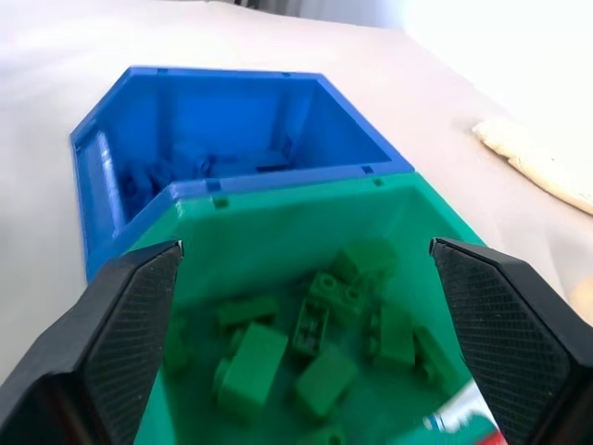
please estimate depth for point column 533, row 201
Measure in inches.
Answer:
15.8
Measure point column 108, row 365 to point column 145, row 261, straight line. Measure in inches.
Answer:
0.9
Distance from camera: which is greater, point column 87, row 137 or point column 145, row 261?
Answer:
point column 87, row 137
